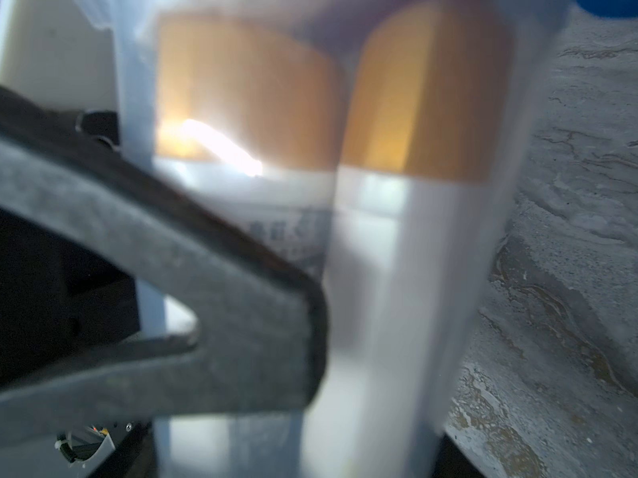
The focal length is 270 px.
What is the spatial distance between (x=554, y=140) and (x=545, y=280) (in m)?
0.156

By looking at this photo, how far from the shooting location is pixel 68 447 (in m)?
0.337

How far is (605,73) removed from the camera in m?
0.340

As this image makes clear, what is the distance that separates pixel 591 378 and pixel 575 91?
293 mm

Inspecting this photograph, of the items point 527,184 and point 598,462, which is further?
point 527,184

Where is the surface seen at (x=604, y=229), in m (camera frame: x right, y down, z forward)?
(0.259, -0.009, 0.277)

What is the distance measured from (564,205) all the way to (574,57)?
19.8cm

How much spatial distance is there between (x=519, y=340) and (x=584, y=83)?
0.293 m

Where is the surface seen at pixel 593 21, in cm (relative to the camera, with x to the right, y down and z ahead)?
(34.0, -25.4, 37.3)

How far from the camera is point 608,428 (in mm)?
226

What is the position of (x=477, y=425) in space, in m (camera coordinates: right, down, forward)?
(0.132, 0.147, 0.246)

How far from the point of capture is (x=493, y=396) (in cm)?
25.1

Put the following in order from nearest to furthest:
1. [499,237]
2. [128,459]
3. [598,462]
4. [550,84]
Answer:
[128,459] → [598,462] → [499,237] → [550,84]

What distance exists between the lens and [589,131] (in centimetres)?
32.0

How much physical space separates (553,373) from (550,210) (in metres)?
0.147

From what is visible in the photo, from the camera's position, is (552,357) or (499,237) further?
(499,237)

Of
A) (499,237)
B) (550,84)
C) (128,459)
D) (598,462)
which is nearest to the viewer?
(128,459)

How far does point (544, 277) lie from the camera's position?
276 mm

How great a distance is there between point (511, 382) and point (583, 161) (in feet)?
0.737

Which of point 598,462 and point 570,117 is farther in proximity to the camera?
point 570,117

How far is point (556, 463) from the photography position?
0.739 ft

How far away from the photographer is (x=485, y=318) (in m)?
0.277

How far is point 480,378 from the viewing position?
0.259 m
